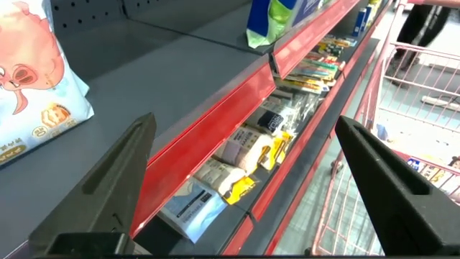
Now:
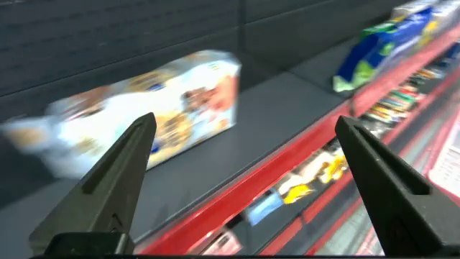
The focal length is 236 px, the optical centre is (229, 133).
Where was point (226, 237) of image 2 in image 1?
out of view
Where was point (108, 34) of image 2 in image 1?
out of view
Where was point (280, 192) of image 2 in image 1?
[221, 192]
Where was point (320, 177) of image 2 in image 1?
[264, 164]
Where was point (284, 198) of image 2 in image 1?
[228, 198]
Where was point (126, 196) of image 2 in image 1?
on the gripper
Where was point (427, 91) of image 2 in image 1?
[346, 59]
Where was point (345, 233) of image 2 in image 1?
[302, 214]
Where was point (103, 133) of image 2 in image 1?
out of view
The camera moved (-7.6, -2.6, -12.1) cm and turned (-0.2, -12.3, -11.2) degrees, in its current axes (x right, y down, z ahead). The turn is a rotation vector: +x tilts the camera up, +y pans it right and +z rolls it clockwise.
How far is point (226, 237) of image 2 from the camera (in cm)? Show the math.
In image 1: out of view, so can't triangulate
Estimated depth ≈ 60.0 cm
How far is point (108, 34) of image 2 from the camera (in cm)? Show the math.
In image 1: out of view, so can't triangulate
Estimated depth ≈ 40.8 cm
